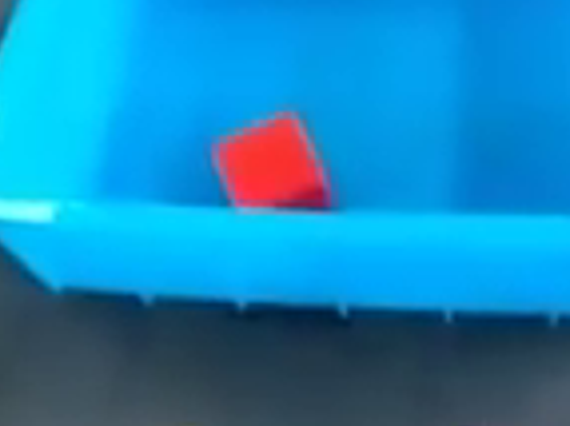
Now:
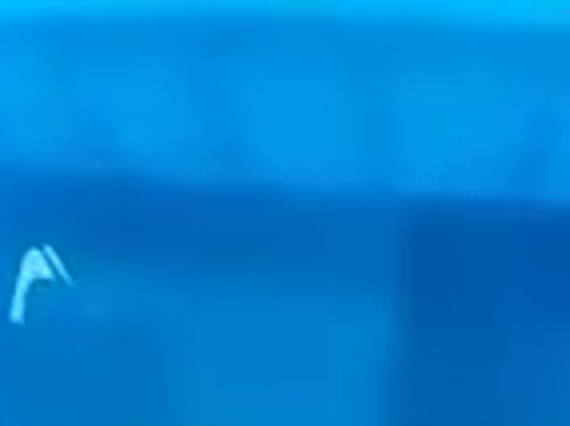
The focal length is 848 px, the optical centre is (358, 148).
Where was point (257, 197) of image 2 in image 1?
out of view
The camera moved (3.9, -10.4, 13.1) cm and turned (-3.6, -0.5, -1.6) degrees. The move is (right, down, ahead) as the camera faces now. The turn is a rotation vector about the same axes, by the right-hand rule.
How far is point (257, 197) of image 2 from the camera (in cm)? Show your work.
In image 1: out of view, so can't triangulate
Depth by eye ≈ 20.6 cm
